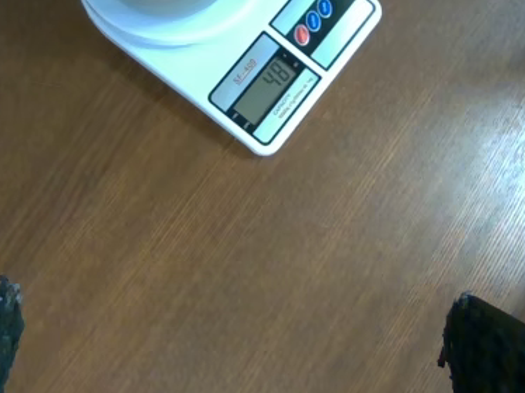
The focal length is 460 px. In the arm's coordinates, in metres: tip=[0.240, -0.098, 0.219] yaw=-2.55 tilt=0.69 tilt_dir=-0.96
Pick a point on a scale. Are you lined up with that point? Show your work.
Scale: at (250, 56)
Spot straight below the gripper: (243, 278)
Gap right in the picture ~ 0.004 m
Gap up in the picture ~ 0.156 m
Picture right, in the arm's axes = (cos(yaw), sin(yaw)) = (cos(-2.55), sin(-2.55)) = (-0.830, -0.558)
Picture up, in the arm's axes = (-sin(yaw), cos(yaw)) = (0.558, -0.830)
Move = gap right * picture right + gap up * picture up = 0.004 * (-0.830, -0.558) + 0.156 * (0.558, -0.830) = (0.084, -0.132) m
Target = tip + move = (0.240, -0.098) + (0.084, -0.132) = (0.324, -0.230) m
Length of the move = sqrt(0.084**2 + (-0.132)**2) = 0.156 m
Lined up (within 0.02 m)? 0.156 >= 0.02, so no
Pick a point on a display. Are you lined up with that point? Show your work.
Display: at (278, 75)
Spot straight below the gripper: (243, 278)
Gap right in the picture ~ 0.025 m
Gap up in the picture ~ 0.145 m
Picture right, in the arm's axes = (cos(yaw), sin(yaw)) = (cos(-2.55), sin(-2.55)) = (-0.830, -0.558)
Picture up, in the arm's axes = (-sin(yaw), cos(yaw)) = (0.558, -0.830)
Move = gap right * picture right + gap up * picture up = 0.025 * (-0.830, -0.558) + 0.145 * (0.558, -0.830) = (0.060, -0.134) m
Target = tip + move = (0.240, -0.098) + (0.060, -0.134) = (0.300, -0.232) m
Length of the move = sqrt(0.060**2 + (-0.134)**2) = 0.147 m
Lined up (within 0.02 m)? 0.147 >= 0.02, so no
